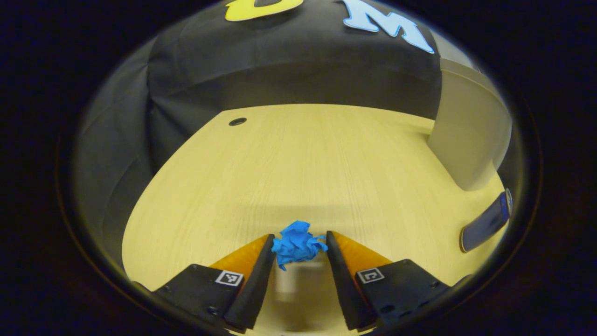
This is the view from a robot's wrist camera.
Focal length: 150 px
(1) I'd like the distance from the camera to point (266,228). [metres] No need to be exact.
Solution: Maybe 0.17m.
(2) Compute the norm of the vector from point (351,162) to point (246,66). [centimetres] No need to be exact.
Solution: Just about 50cm.
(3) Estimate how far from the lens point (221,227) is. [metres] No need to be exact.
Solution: Maybe 0.16m.
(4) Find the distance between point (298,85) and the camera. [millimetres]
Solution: I'd estimate 423mm.
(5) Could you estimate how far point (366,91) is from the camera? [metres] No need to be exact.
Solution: About 0.40m.
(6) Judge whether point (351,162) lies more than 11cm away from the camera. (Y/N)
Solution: Y.
